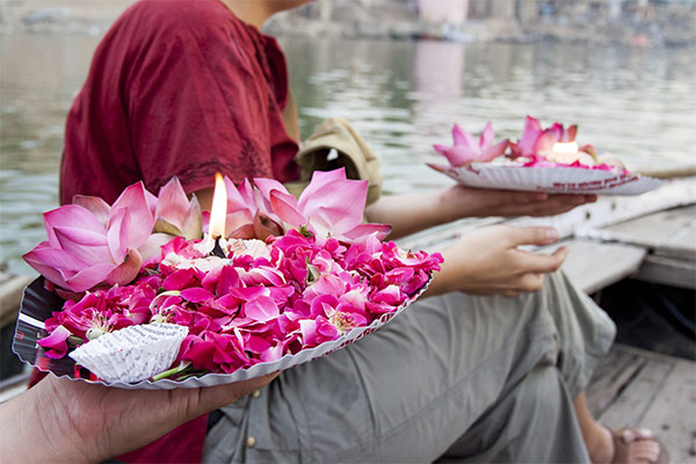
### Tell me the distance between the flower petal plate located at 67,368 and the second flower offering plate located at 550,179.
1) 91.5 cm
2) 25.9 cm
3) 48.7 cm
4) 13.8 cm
3

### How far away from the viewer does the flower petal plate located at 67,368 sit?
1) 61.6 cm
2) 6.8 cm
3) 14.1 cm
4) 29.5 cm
1

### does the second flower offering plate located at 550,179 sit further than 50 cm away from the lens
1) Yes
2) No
1

